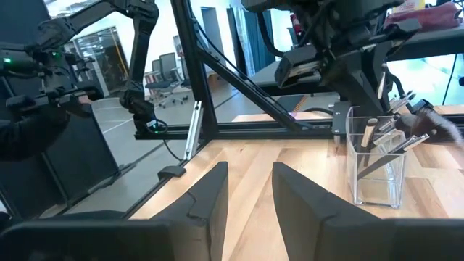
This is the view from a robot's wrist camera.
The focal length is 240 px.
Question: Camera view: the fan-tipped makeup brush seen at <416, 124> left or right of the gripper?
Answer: Right.

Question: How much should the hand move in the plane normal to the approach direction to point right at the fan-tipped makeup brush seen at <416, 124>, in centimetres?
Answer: Right by 18.6cm / down by 2.3cm.

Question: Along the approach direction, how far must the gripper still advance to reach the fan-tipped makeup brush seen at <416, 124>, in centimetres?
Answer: 13.7cm.

